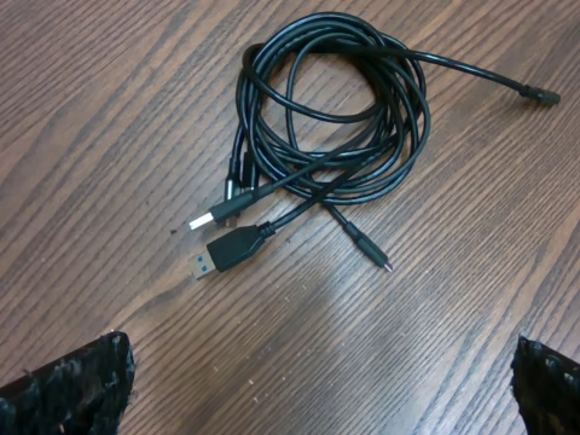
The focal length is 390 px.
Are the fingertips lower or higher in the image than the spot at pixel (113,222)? lower
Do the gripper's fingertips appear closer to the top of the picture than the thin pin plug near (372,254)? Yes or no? no
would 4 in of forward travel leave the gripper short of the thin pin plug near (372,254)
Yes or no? yes
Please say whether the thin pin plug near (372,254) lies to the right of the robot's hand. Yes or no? yes
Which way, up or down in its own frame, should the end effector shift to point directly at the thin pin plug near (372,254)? down
